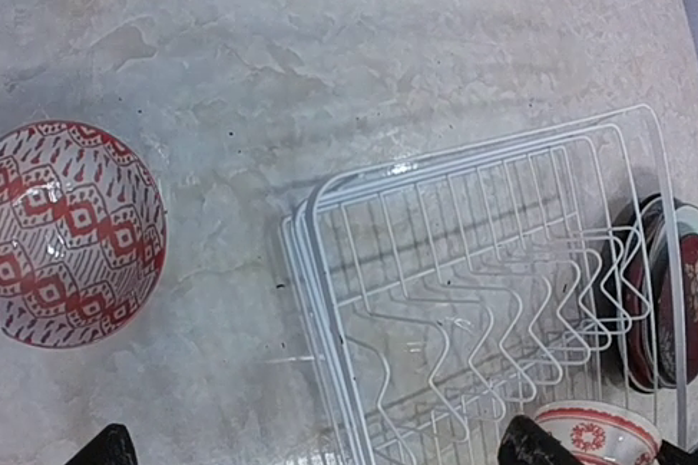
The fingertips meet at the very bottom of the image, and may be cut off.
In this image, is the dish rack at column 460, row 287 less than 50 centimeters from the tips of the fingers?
yep
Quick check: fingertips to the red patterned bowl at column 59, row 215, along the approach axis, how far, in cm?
13.5 centimeters
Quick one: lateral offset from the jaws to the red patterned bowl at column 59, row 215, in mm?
121 millimeters left
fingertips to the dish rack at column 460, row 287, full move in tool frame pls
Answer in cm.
11.8 centimeters right, 14.5 centimeters down and 25.2 centimeters forward
